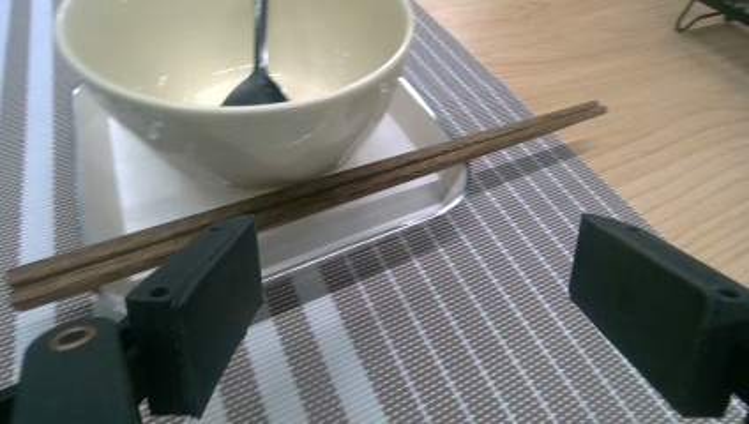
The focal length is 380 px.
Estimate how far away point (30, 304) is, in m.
0.111
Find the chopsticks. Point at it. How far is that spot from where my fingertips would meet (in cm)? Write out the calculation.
Where the fingertips would meet: pixel (408, 237), depth ≈ 11.4 cm
Chopsticks: pixel (354, 181), depth ≈ 15.4 cm
Forward = object depth − fingertip depth = 15.4 − 11.4 = 4.0 cm
Right of the fingertips ≈ -1.8 cm
Down from the fingertips ≈ -2.0 cm
Total distance = √(forward² + right² + down²) = √(4.0² + (-1.8)² + (-2.0)²) = 4.8 cm
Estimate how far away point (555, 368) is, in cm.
13.8
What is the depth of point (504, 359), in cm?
13.9
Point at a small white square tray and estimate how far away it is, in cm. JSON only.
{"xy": [410, 189], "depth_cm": 18.0}
